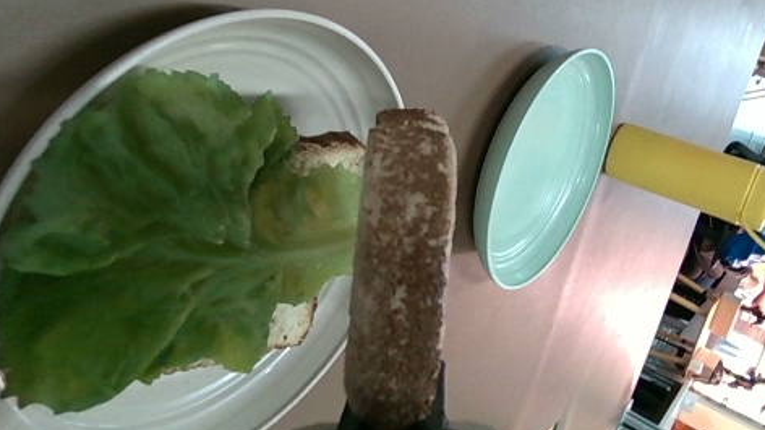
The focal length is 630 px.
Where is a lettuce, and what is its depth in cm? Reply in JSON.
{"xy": [161, 234], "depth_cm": 20.2}
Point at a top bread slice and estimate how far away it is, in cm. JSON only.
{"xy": [399, 258], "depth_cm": 12.4}
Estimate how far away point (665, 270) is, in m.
1.267
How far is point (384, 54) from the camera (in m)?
0.320
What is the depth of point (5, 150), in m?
0.190
